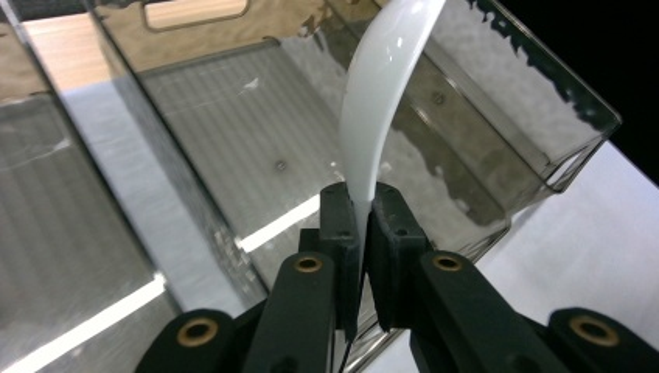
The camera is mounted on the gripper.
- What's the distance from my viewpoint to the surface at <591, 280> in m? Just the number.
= 0.312
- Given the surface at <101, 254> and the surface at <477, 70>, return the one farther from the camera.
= surface at <477, 70>
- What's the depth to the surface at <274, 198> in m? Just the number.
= 0.250
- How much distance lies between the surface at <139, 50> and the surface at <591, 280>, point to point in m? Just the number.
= 0.438
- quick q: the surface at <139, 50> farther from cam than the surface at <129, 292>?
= Yep.
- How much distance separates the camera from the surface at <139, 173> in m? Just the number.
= 0.229
